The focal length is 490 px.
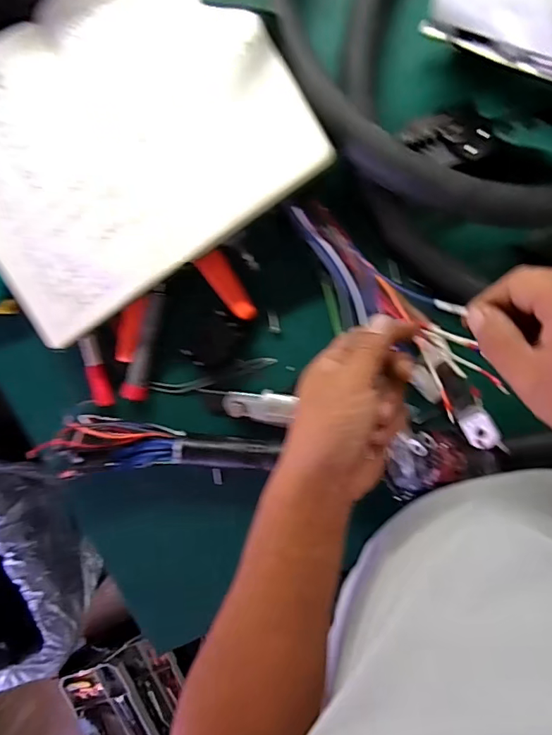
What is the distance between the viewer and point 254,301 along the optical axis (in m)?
0.451

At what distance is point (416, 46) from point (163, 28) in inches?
8.28

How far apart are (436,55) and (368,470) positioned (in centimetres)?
36.4

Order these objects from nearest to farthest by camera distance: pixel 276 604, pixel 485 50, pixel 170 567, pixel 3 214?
pixel 276 604
pixel 485 50
pixel 3 214
pixel 170 567

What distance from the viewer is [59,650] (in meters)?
0.820

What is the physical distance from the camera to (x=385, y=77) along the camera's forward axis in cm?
45.3

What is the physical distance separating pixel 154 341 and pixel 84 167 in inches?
5.77

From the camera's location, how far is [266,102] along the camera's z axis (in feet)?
1.275

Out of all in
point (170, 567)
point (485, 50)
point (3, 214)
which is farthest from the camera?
point (170, 567)

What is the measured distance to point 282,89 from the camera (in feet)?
1.265

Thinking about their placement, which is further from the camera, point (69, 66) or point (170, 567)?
point (170, 567)

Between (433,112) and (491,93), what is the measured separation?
4.5cm

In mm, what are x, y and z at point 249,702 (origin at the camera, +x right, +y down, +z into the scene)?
(-16, 204, 272)

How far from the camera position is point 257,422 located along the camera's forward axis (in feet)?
1.453

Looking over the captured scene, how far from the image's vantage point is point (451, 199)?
1.262 feet

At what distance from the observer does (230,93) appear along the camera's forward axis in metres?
0.395

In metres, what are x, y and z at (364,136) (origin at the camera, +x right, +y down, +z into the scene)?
(0.068, -0.170, 0.386)

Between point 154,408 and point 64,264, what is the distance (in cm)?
14.7

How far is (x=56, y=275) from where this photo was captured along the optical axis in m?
0.432

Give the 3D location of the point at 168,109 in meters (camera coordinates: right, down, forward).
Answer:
(-0.082, -0.194, 0.405)

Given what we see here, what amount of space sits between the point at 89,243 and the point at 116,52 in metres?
0.142

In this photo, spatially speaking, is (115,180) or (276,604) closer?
(276,604)
